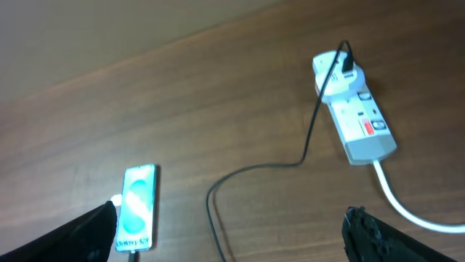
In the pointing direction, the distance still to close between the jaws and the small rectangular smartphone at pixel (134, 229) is 8.7 in.
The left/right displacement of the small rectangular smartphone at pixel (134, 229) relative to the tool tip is 6.5 in left.
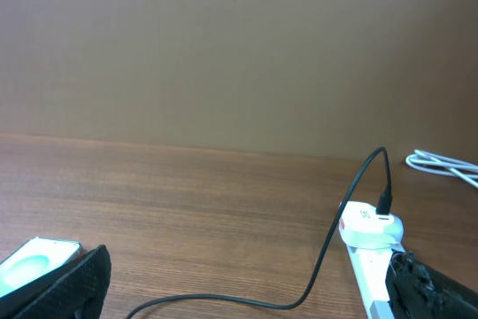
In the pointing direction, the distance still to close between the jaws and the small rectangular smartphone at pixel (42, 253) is 7.0 in.
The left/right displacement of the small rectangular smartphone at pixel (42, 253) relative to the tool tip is 9.4 in left.
